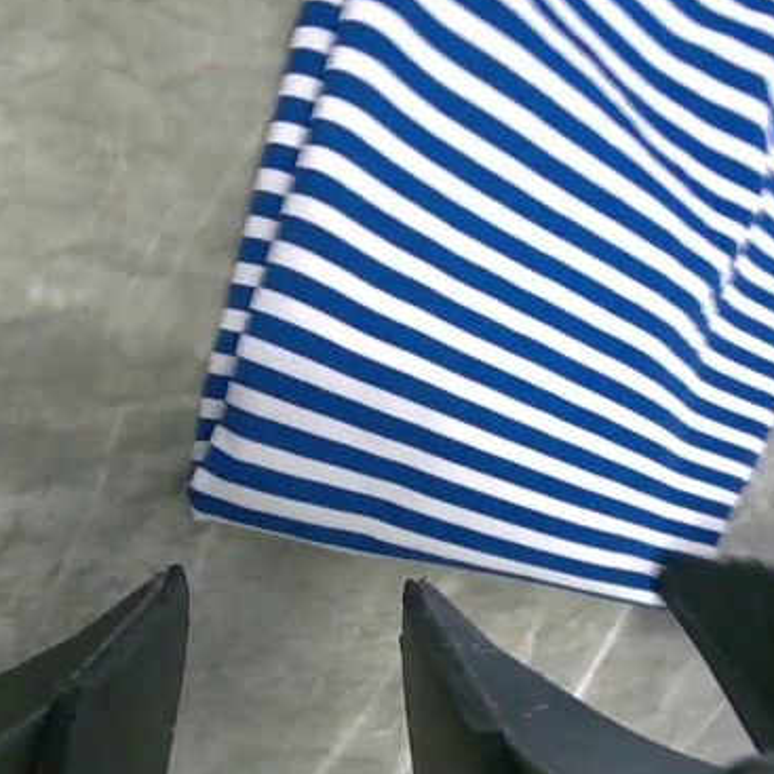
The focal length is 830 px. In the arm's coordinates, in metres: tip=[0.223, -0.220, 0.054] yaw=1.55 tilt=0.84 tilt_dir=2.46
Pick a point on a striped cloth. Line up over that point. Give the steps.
Striped cloth: pixel (551, 216)
Spot straight below the gripper: (188, 534)
Error right in the image ~ 0.087 m
Error up in the image ~ 0.071 m
Image right, in the arm's axes = (cos(yaw), sin(yaw)) = (cos(1.55), sin(1.55)) = (0.021, 1.000)
Image up, in the arm's axes = (-sin(yaw), cos(yaw)) = (-1.000, 0.021)
Move = error right * image right + error up * image up = 0.087 * (0.021, 1.000) + 0.071 * (-1.000, 0.021) = (-0.069, 0.088) m
Goal = tip + move = (0.223, -0.220) + (-0.069, 0.088) = (0.154, -0.132) m
Distance to move = sqrt((-0.069)**2 + 0.088**2) = 0.112 m
Lined up to begin with (within 0.02 m)? 0.112 >= 0.02, so no
